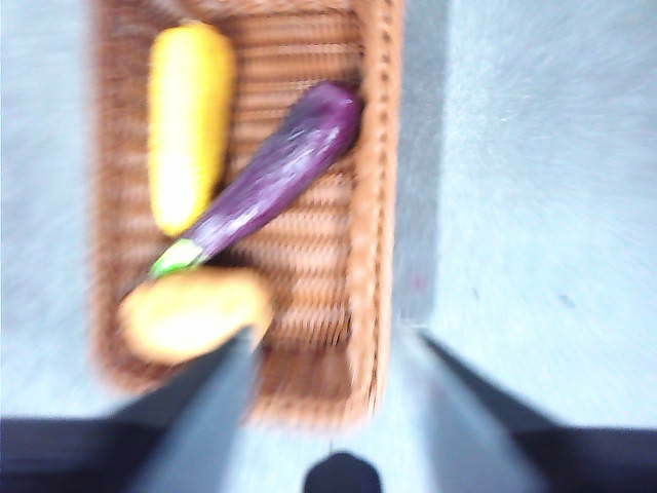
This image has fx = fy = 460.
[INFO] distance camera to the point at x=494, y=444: 7.5 cm
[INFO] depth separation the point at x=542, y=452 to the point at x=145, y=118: 24.1 cm
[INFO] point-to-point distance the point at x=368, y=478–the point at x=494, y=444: 28.0 cm
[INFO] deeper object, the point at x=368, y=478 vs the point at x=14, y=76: the point at x=14, y=76
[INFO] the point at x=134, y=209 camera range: 30.4 cm
